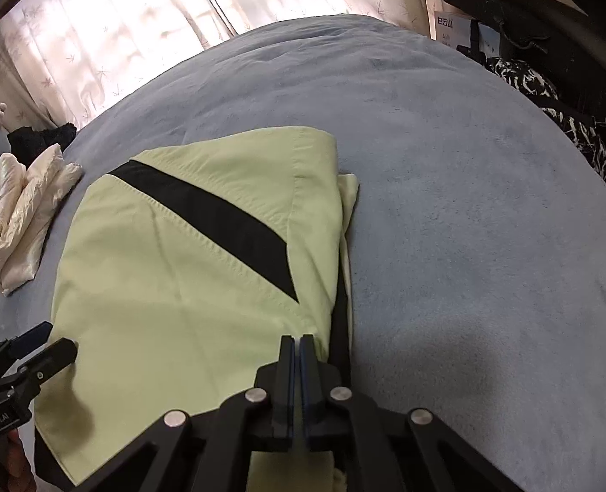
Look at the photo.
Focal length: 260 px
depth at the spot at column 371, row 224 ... 0.166 m.
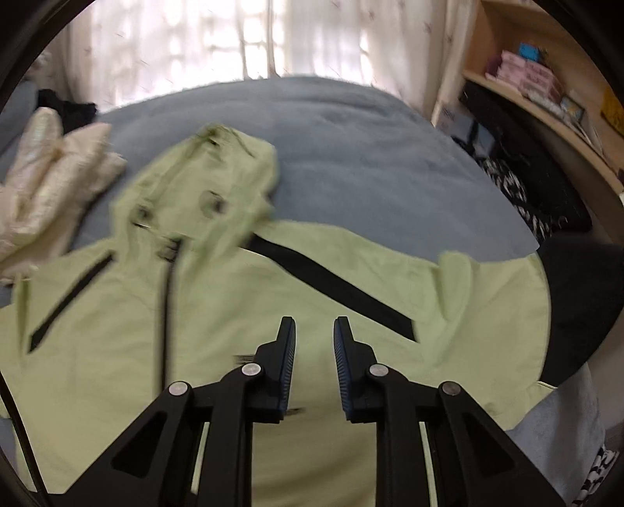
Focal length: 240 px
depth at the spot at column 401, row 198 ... 0.316 m.
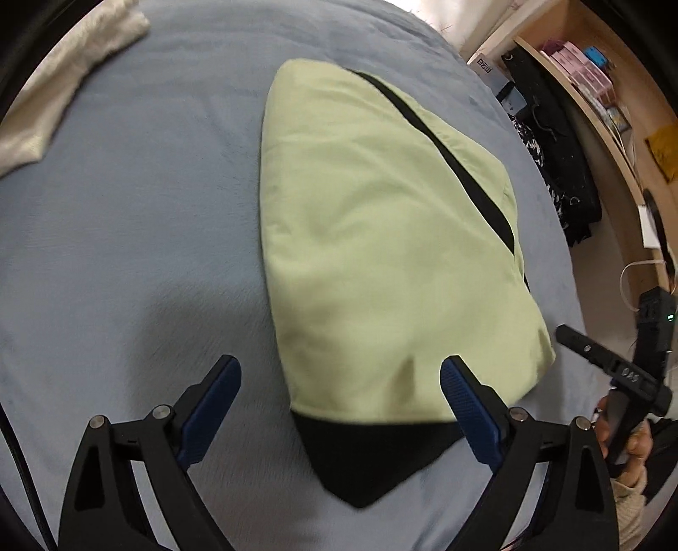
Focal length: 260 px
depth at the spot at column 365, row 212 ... 0.145 m.
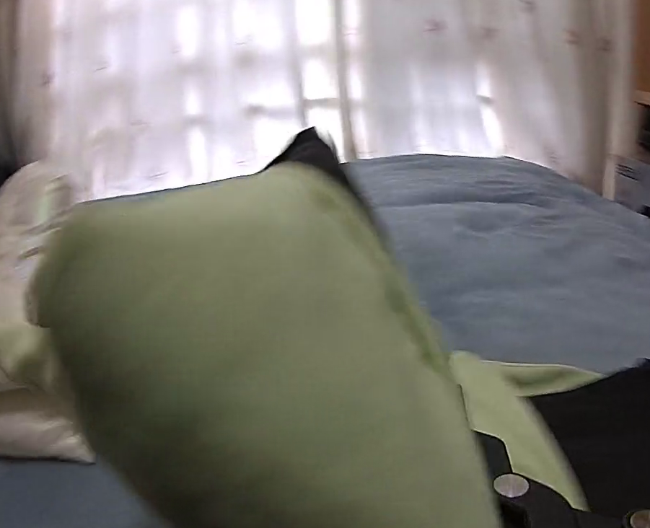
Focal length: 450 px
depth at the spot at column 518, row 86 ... 1.119 m.
